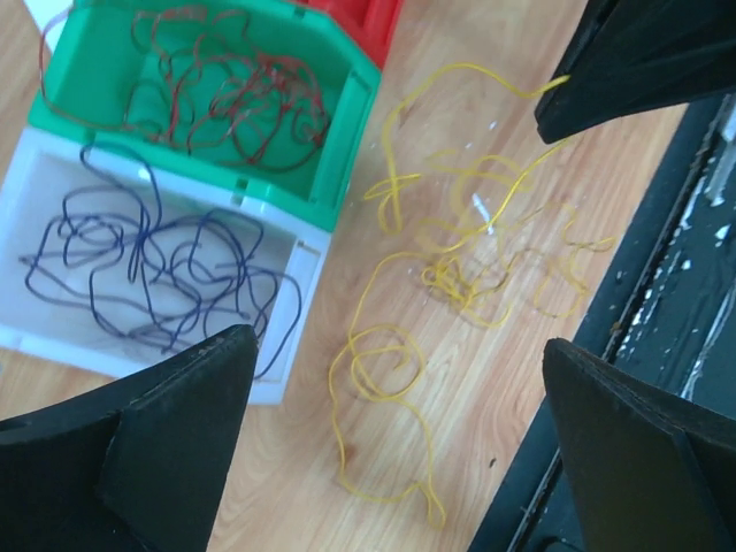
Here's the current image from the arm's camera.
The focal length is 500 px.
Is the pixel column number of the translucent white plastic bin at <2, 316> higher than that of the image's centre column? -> no
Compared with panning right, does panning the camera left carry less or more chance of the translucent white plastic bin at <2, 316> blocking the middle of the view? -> more
